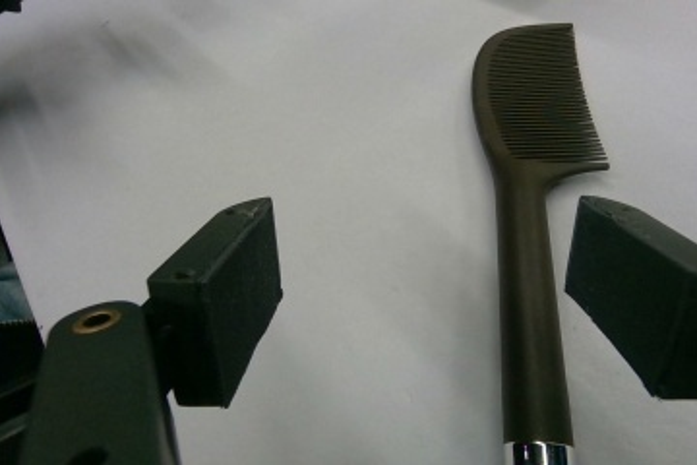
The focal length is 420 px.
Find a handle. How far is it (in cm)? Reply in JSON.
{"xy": [535, 396], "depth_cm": 11.8}
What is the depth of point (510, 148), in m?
0.178
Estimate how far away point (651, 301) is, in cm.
7.8
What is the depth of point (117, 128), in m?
0.270
